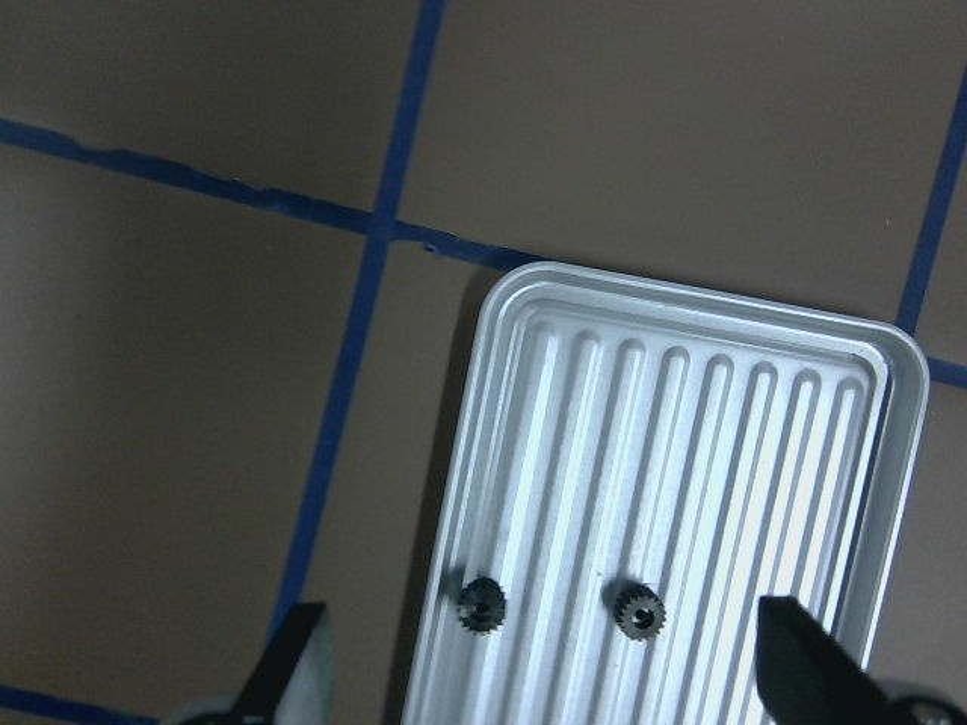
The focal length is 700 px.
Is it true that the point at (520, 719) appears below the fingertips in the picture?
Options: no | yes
yes
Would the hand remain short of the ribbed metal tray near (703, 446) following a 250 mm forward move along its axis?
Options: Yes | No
No
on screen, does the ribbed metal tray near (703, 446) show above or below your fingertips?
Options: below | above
above
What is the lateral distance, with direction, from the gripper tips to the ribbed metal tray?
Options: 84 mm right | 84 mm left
84 mm right
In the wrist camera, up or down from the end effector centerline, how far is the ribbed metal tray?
7 mm up
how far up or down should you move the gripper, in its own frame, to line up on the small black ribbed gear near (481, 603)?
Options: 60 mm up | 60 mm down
60 mm down
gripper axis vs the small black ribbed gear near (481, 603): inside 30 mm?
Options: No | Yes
No
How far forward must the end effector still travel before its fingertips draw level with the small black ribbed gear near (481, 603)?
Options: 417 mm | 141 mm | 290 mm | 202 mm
141 mm
